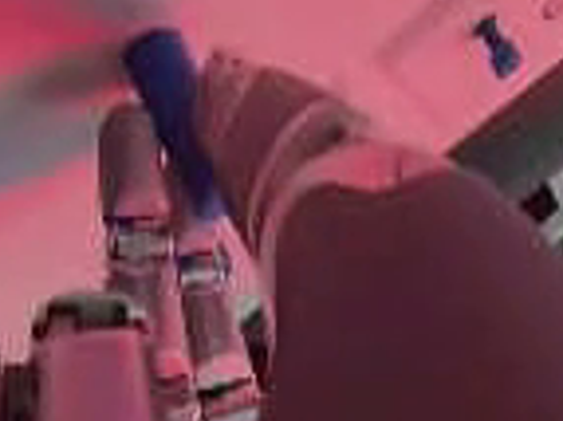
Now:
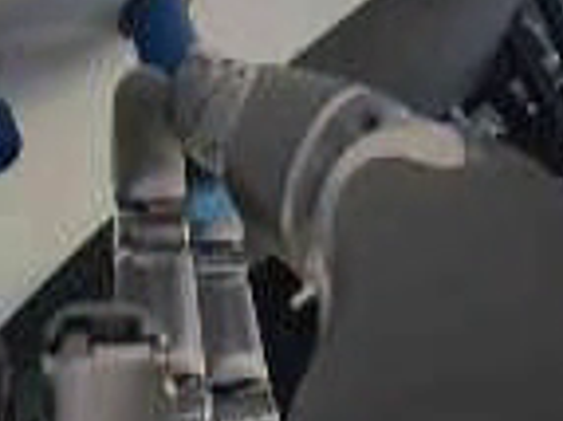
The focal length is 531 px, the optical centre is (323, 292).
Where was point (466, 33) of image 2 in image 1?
out of view
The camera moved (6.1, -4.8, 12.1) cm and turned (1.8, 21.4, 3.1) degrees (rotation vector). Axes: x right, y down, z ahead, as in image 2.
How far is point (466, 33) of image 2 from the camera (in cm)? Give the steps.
Same point in image 1: out of view, so can't triangulate
Depth by eye ≈ 37.8 cm
